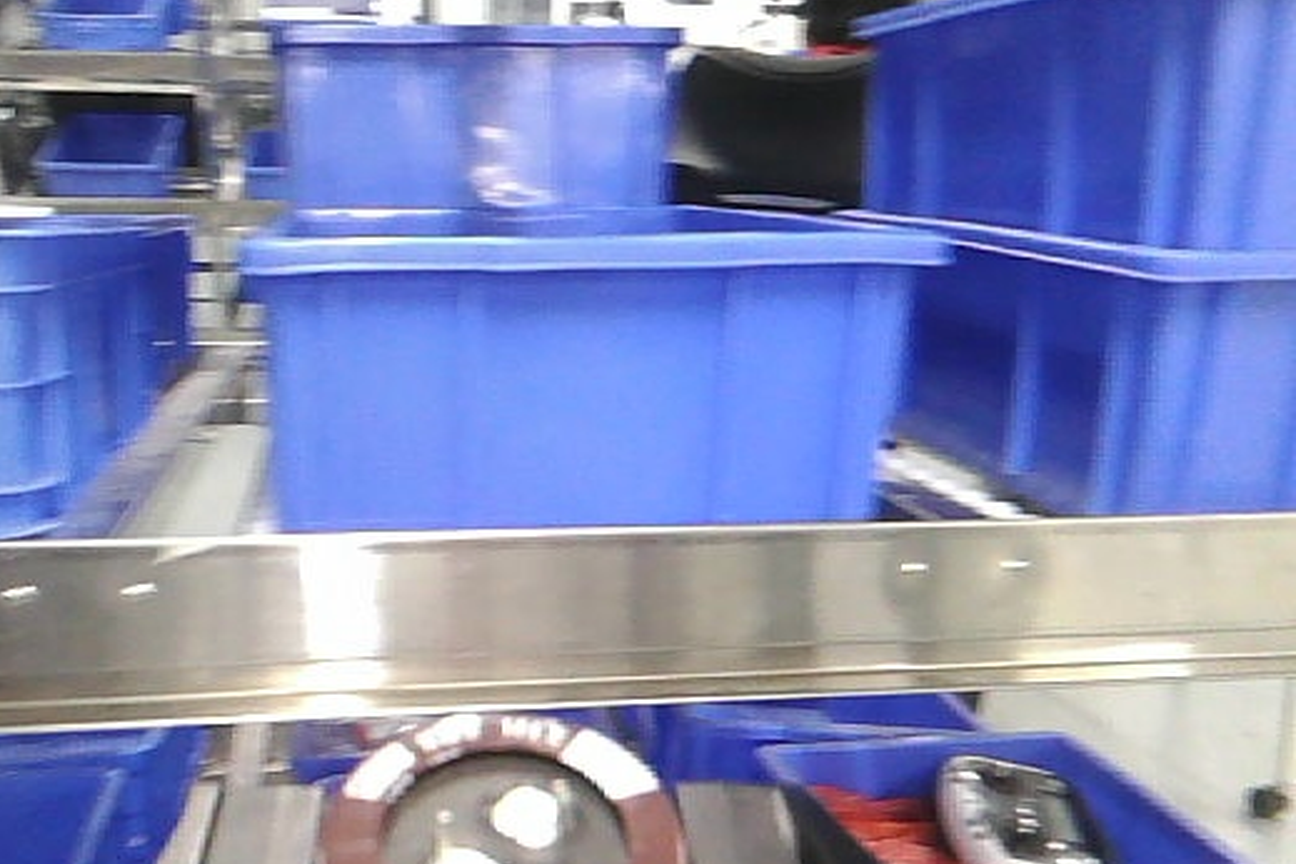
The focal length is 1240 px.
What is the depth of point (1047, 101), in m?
0.765
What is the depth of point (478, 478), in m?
0.666
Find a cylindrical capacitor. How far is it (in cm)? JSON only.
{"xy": [500, 852], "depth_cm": 9.7}
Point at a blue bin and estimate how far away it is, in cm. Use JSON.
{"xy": [405, 116], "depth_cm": 116.5}
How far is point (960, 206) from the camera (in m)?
0.912
